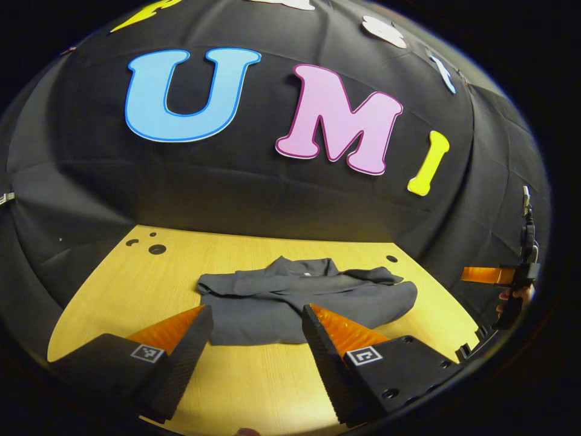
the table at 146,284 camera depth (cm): 33
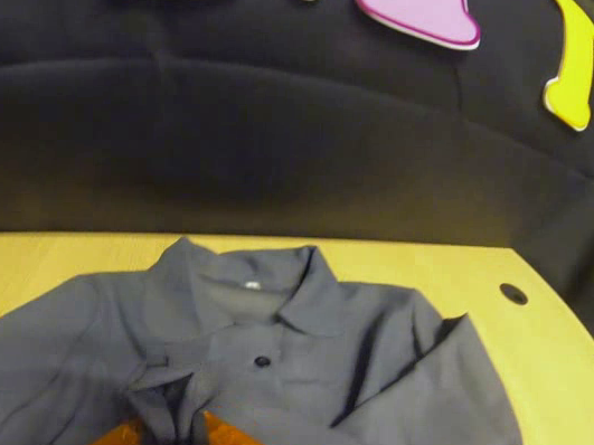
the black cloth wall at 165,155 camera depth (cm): 34
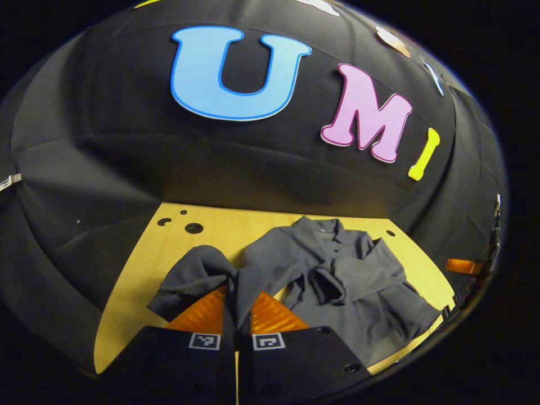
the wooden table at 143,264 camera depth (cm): 31
